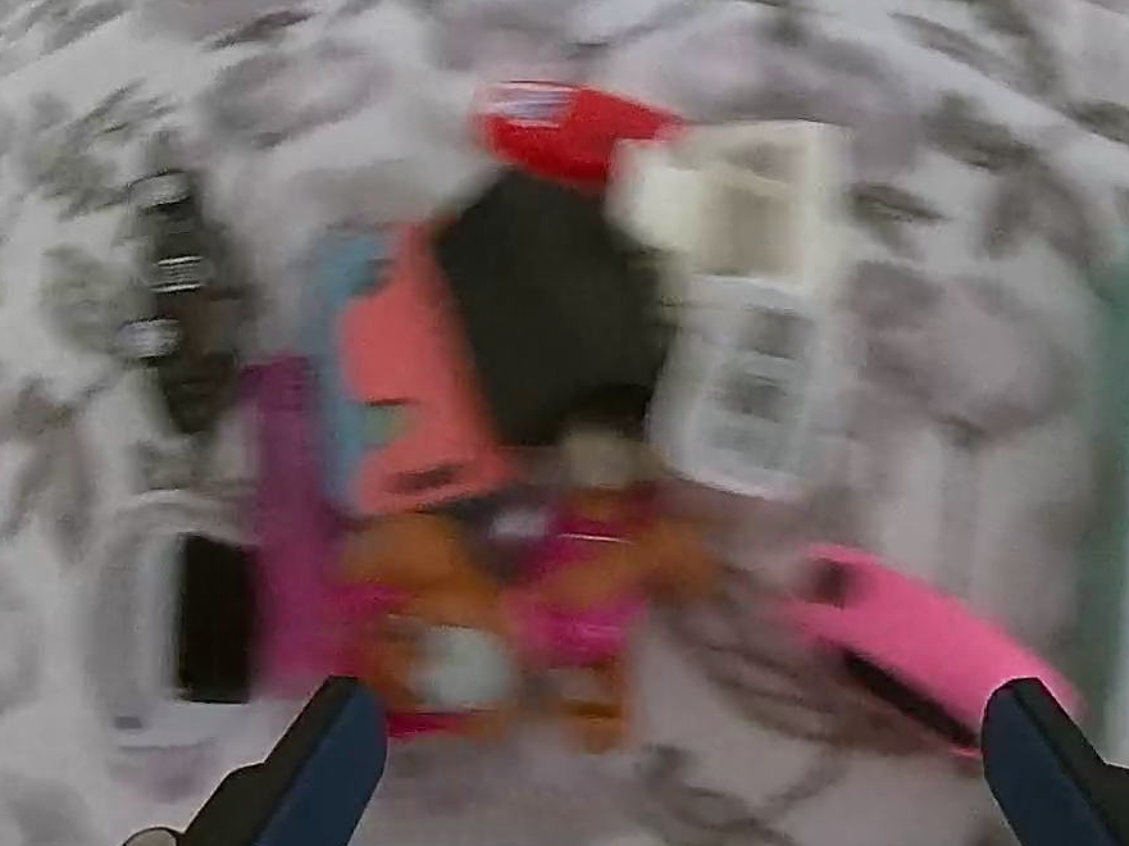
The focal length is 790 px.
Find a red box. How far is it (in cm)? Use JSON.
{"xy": [570, 128], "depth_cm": 18.4}
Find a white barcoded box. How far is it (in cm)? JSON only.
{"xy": [760, 308], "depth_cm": 14.6}
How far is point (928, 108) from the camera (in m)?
0.205
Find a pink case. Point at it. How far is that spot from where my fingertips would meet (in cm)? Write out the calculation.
Where the fingertips would meet: at (677, 674), depth ≈ 13.1 cm
Pink case: at (920, 635), depth ≈ 12.3 cm
Forward = object depth - fingertip depth = 12.3 - 13.1 = -0.8 cm
Right of the fingertips ≈ 4.0 cm
Down from the fingertips ≈ -0.8 cm
Total distance = √(forward² + right² + down²) = √((-0.8)² + 4.0² + (-0.8)²) = 4.2 cm
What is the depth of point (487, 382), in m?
0.152
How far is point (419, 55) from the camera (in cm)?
21.2
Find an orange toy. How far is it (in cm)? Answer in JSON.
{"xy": [491, 615], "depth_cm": 13.8}
